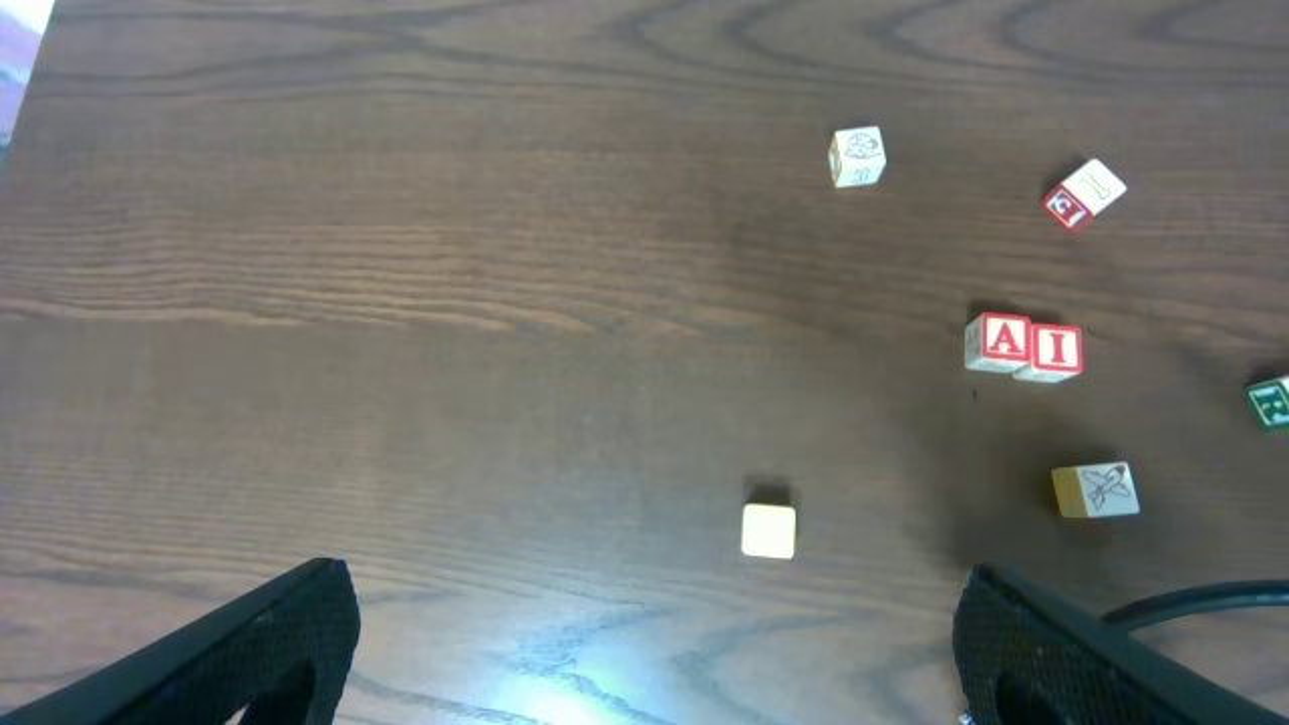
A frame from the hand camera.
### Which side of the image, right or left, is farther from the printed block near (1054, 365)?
left

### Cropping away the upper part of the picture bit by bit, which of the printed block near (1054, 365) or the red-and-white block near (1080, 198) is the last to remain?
the printed block

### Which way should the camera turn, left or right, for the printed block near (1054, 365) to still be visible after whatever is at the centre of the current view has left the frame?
right

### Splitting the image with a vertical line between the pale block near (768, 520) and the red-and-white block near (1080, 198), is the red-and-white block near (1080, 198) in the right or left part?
right

